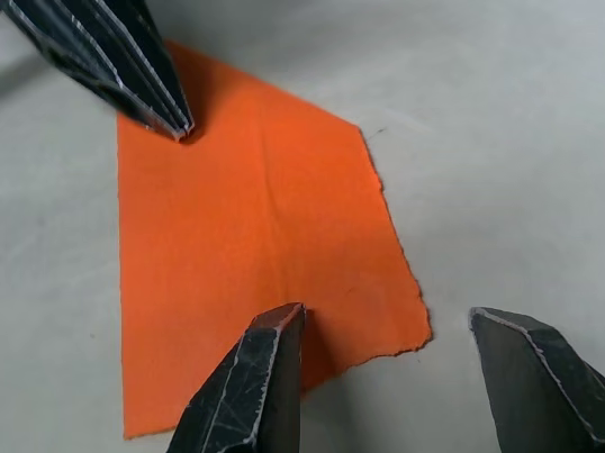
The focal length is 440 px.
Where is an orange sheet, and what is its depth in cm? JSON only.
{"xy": [251, 218], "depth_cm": 11.7}
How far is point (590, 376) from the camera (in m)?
0.068
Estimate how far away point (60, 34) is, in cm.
11.0
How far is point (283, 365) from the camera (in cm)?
7.5
